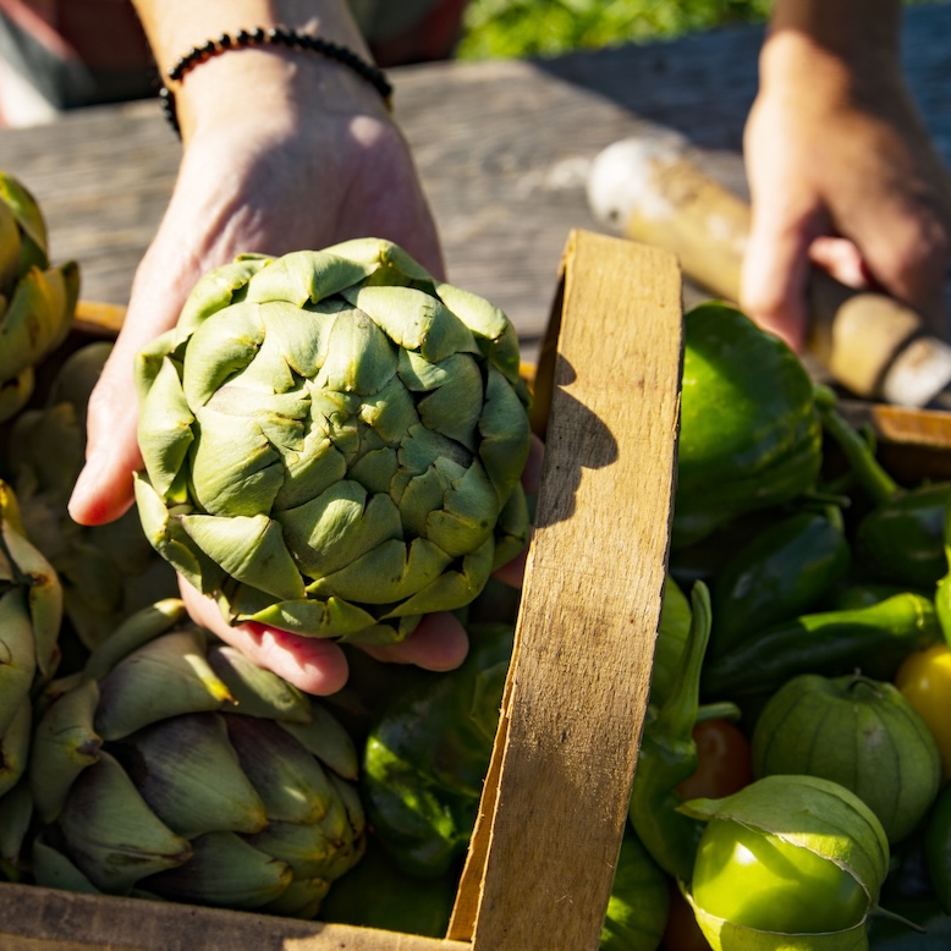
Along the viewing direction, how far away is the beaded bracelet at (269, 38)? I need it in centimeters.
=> 55.1 centimeters
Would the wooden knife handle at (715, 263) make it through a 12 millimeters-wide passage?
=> no
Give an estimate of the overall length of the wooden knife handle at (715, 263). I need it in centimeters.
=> 13.1 centimeters
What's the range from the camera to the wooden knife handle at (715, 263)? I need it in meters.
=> 0.622 meters
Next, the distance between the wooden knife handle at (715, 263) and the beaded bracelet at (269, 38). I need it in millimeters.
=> 168 millimeters
